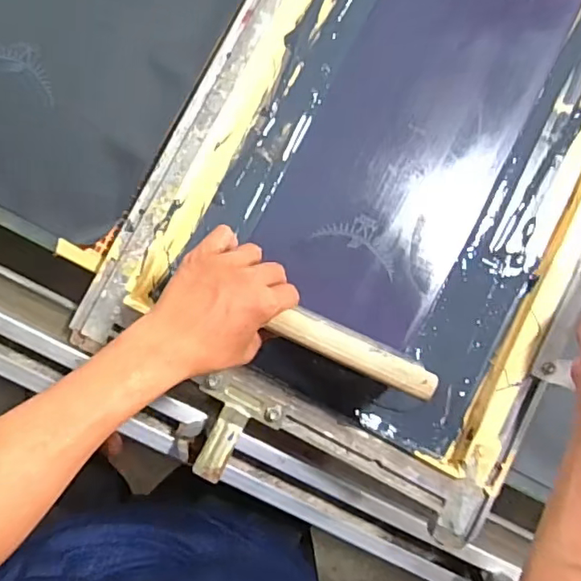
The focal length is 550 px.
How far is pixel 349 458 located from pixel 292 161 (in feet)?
0.977

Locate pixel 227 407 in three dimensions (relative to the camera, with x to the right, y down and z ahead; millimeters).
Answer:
(-60, 107, 522)

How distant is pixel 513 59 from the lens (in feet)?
1.881

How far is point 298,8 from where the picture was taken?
571 mm

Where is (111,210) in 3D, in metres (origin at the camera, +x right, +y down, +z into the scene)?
(-0.189, -0.086, 0.563)

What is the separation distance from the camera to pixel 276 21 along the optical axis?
1.865 ft

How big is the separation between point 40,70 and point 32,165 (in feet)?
0.321

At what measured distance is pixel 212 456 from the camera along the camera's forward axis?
1.655 ft

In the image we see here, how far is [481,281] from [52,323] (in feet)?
1.426

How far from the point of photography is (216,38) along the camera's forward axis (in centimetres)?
55.5

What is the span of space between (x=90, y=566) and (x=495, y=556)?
418 mm

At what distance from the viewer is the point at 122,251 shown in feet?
1.747

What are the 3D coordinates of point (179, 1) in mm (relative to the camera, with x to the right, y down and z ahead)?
(-118, -306, 554)

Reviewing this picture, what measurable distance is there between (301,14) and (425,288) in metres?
0.317

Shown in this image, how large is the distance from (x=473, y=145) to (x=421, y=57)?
0.108 metres

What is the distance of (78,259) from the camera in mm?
550

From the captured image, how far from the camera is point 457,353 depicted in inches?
21.88

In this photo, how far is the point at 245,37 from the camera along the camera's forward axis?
0.546 m
